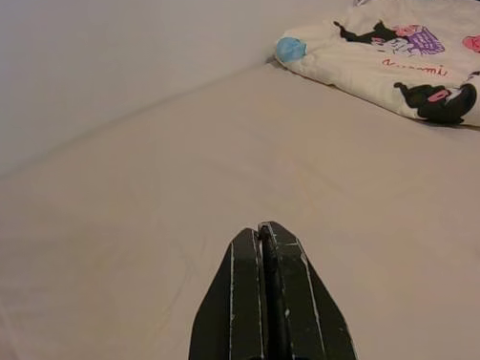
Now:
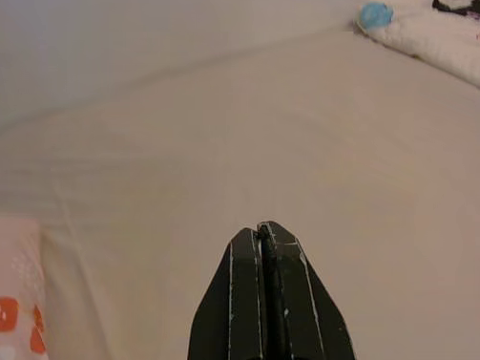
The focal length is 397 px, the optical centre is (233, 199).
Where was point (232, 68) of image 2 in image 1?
[158, 117]
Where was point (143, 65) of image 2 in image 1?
[66, 126]
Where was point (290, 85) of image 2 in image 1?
[217, 129]
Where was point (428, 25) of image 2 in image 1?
[339, 55]
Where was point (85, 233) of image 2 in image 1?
[21, 322]
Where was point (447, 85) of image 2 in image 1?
[363, 111]
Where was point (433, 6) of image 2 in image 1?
[341, 35]
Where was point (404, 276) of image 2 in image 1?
[346, 318]
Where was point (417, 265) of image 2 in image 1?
[357, 304]
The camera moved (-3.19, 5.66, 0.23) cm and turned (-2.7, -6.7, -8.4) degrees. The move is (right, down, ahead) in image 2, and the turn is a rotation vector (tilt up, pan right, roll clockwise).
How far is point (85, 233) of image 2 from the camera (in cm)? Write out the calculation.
In image 1: (21, 322)
Lens distortion: small
With the camera's turn undone = (21, 322) rotated by (2.7, 6.7, 8.4) degrees = (66, 269)
Disparity in y = 269 - 233 = 36 px
Pixels from centre = 269 - 199 = 70 px
Depth = (focal length * move down - pixels from centre * move ahead) / disparity = (397 * 5.66 - 70 * 0.23) / 36 = (2247.02 - 16.1) / 36 = 2230.92 / 36 = 62.0 cm
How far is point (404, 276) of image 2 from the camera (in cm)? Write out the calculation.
In image 1: (346, 318)
Lens distortion: small
With the camera's turn undone = (346, 318) rotated by (2.7, 6.7, 8.4) degrees = (378, 321)
Disparity in y = 321 - 276 = 45 px
Pixels from centre = 321 - 199 = 122 px
Depth = (focal length * move down - pixels from centre * move ahead) / disparity = (397 * 5.66 - 122 * 0.23) / 45 = (2247.02 - 28.06) / 45 = 2218.96 / 45 = 49.3 cm
